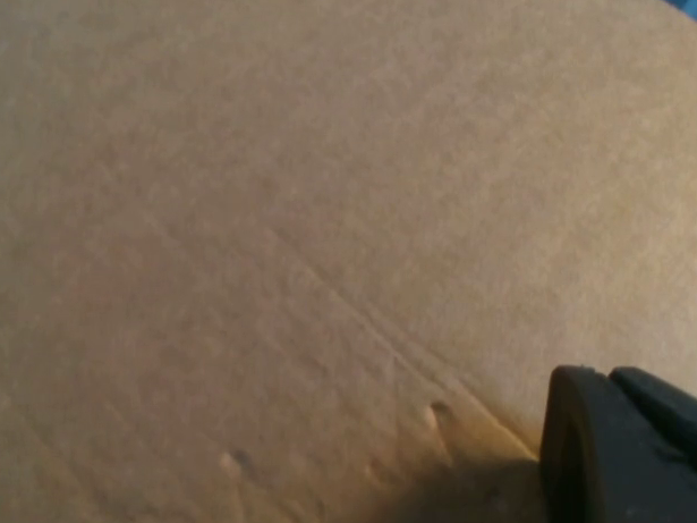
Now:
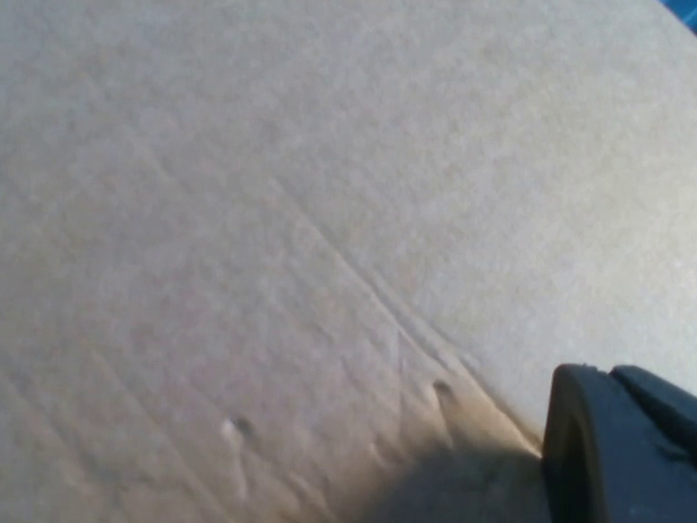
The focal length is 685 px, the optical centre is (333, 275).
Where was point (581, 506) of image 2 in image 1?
on the gripper
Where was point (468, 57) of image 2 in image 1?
[462, 91]
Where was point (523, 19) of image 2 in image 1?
[518, 46]
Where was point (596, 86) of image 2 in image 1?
[601, 99]
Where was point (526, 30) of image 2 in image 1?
[522, 55]
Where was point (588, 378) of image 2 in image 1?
on the gripper
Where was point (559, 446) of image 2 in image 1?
on the gripper
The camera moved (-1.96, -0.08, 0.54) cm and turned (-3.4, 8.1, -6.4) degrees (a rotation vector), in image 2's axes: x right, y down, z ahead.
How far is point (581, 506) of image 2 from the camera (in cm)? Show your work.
Same point in image 1: it moves with the camera, so can't triangulate
Depth ≈ 9.8 cm
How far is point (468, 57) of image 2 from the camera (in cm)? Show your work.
Same point in image 1: (462, 91)
Lens distortion: small
Corrected for the turn = (462, 91) rotated by (3.4, -8.1, 6.4) degrees = (387, 61)
Shift in x = 387 - 468 = -81 px
Pixels from centre = 387 - 333 = 54 px
Depth = (focal length × move right - pixels from centre × move ahead) / shift = (685 × (-1.96) - 54 × 0.54) / (-81) = (-1342.6 - 29.16) / (-81) = -1371.76 / (-81) = 16.9 cm
